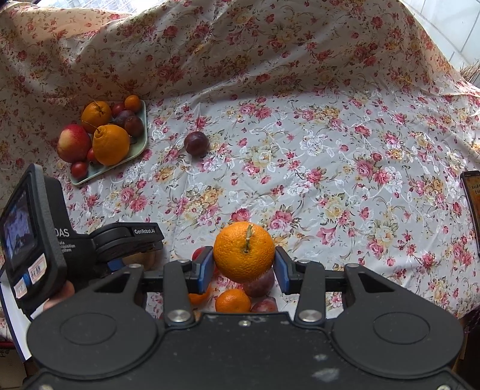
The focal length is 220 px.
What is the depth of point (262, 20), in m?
0.272
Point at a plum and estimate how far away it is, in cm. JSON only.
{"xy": [267, 305], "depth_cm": 22.5}
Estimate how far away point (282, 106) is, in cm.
35.4
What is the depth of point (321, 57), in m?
0.317
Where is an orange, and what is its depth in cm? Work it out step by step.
Location: (244, 248)
Opposite edges: (216, 265), (271, 236)
Apparent size = √((271 − 216)² + (265 − 236)²) = 62 px
Physical size ≈ 3.5 cm
Depth = focal length × physical size ÷ apparent size = 220 × 3.5 ÷ 62 = 12.4 cm
